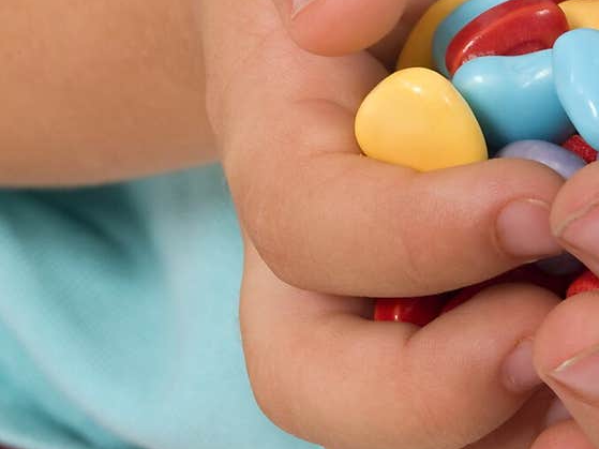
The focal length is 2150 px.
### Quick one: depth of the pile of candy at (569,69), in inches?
Estimated at 8.8 inches.

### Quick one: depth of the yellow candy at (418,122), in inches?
Estimated at 8.6 inches.

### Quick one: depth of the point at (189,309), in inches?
Estimated at 12.2 inches.

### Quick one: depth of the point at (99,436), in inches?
Estimated at 12.1 inches.

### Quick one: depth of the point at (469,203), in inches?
Estimated at 8.1 inches.

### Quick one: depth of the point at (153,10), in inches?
Estimated at 11.1 inches.

